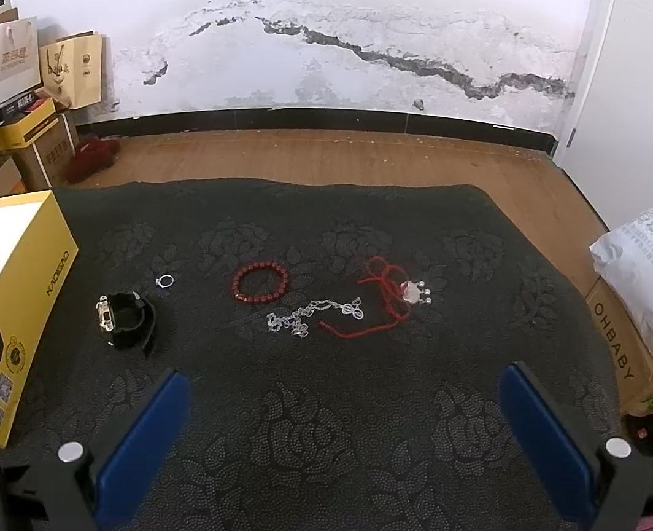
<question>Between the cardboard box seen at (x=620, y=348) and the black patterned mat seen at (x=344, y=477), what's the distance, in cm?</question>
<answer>80.4 centimetres</answer>
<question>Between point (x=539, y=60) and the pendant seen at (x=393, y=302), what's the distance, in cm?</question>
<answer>164.8 centimetres</answer>
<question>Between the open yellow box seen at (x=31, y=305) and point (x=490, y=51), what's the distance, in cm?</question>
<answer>179.0 centimetres</answer>
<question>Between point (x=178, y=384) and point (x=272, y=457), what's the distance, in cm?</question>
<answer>23.1 centimetres</answer>
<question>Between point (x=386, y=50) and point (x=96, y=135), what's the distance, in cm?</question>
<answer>148.9 centimetres</answer>
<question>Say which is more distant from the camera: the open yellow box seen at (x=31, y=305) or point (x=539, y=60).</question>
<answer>point (x=539, y=60)</answer>
